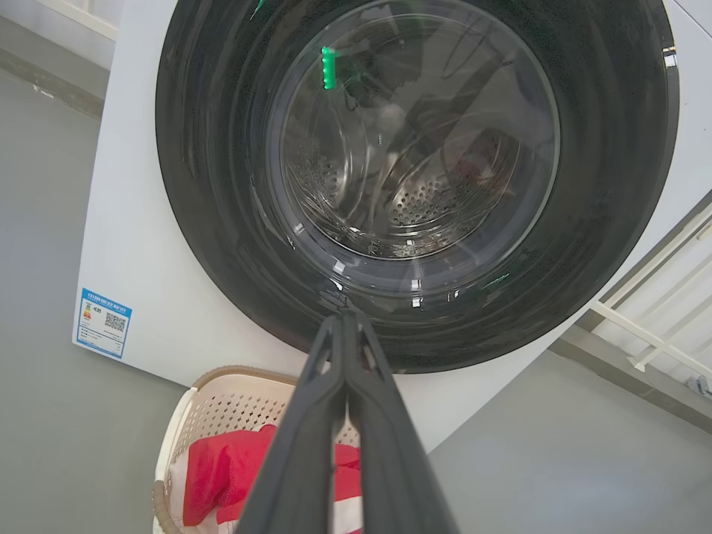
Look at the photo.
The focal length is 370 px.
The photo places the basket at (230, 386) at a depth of 17.6in.
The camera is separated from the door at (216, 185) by 13.2in.
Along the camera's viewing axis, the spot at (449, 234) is 16.1in out.
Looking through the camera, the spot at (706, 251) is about 41.2in away.
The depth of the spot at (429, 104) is 13.3in.
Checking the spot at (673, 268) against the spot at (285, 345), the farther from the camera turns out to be the spot at (673, 268).
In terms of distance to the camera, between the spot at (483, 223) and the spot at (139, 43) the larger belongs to the spot at (483, 223).
